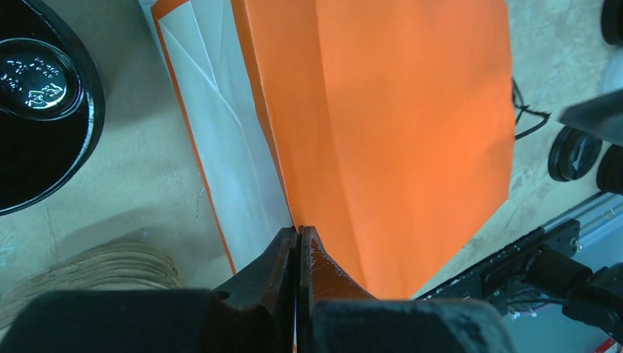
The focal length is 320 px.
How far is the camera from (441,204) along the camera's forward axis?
9.23 inches

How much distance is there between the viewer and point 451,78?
22.1cm

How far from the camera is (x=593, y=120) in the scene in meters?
0.250

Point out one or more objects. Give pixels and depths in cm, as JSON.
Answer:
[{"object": "black cup", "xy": [37, 110], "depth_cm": 18.1}]

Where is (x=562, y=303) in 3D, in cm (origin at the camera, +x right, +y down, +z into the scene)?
(32.6, 16.4, 41.4)

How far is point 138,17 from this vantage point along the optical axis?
0.202m

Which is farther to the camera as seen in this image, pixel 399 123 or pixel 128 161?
pixel 128 161

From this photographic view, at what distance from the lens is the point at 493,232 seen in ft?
1.406

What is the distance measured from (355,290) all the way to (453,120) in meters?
0.194

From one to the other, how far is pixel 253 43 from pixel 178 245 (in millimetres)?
199

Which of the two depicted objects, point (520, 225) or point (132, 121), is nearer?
point (132, 121)

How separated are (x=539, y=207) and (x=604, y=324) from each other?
0.156 m

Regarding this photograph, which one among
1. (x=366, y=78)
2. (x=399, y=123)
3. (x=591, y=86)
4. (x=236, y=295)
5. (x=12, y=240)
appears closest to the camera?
(x=236, y=295)

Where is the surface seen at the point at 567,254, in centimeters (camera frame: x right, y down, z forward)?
(40.7, 12.2, 50.5)

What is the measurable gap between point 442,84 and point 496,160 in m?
0.115

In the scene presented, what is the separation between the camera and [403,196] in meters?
0.204

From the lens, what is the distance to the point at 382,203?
191 mm

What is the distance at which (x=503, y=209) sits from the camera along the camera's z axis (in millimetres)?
422
